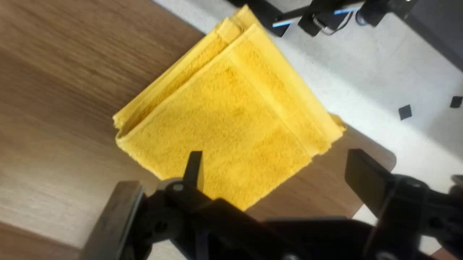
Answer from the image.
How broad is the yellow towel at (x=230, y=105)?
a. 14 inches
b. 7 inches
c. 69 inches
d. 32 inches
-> b
